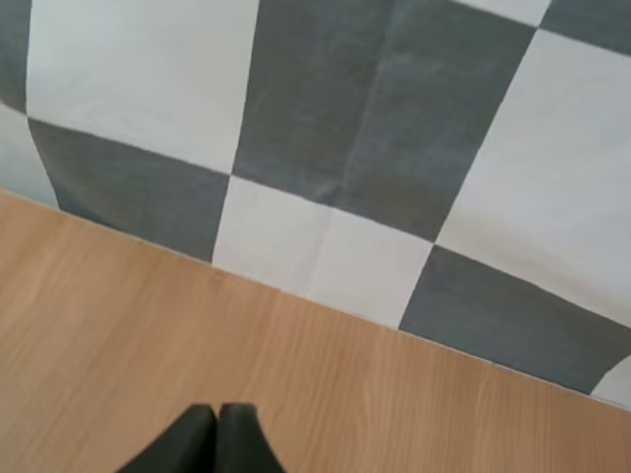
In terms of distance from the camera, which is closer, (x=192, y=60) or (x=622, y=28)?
(x=622, y=28)

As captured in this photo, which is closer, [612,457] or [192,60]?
[192,60]

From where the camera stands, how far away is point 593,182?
0.347 metres

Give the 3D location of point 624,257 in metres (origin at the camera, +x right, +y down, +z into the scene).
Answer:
(0.193, 0.013, 0.364)

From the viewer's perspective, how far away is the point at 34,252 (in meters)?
0.427

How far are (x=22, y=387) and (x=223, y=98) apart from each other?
233mm

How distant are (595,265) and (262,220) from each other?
0.231m

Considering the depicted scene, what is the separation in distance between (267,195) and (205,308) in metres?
0.097

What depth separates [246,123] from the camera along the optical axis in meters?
0.399

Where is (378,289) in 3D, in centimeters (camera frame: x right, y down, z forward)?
(4.8, 4.1, 44.0)

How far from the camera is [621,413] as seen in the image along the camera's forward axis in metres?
0.437

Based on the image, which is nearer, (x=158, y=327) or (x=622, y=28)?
(x=622, y=28)

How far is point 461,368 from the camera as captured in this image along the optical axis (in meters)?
0.436

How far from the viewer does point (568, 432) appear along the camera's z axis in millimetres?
416

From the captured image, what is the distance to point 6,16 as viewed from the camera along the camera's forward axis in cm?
39.1

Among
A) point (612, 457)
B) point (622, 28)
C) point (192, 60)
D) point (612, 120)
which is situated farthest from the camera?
point (612, 457)

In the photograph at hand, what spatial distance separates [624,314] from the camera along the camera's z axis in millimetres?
387

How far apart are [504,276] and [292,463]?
0.194m

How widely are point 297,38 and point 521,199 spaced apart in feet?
0.568

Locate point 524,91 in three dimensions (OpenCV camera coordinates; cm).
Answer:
(11.8, -8.2, 33.4)

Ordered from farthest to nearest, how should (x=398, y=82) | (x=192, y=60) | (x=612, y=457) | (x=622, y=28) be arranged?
(x=612, y=457)
(x=192, y=60)
(x=398, y=82)
(x=622, y=28)

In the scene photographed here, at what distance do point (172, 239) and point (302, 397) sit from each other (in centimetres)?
16.6

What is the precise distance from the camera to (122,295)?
1.370 feet
